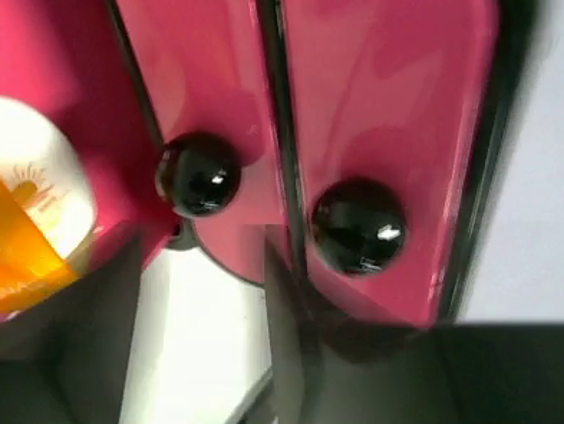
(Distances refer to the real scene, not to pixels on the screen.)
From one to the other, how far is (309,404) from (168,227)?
0.216 m

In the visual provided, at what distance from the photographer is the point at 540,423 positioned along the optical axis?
0.033 meters

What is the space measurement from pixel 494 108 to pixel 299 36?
5.1 cm

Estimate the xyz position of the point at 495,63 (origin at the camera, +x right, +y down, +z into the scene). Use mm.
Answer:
(47, -33, 128)

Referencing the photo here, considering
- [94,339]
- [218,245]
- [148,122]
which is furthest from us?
[218,245]

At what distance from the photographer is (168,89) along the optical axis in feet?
0.610

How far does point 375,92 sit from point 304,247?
0.088 m

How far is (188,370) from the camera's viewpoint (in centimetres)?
47.0

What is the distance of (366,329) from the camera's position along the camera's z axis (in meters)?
0.083

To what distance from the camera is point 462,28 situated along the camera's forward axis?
0.408 feet

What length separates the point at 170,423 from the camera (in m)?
0.470

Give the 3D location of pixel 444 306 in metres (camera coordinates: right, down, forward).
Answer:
(0.058, 0.034, 0.213)

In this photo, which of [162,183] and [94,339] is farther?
[162,183]

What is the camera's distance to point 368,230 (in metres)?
0.168

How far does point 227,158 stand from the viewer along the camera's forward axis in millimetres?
190

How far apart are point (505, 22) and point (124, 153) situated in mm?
193

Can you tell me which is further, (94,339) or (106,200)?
(106,200)

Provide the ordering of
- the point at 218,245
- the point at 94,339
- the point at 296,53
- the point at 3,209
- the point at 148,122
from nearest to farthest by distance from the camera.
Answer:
the point at 94,339
the point at 296,53
the point at 3,209
the point at 148,122
the point at 218,245

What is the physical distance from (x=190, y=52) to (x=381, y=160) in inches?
2.58

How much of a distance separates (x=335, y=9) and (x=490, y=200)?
7.2cm

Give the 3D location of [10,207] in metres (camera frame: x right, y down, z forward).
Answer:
(-0.089, -0.001, 0.177)

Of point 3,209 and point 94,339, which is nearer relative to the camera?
point 94,339

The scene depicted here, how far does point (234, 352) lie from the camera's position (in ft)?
1.824
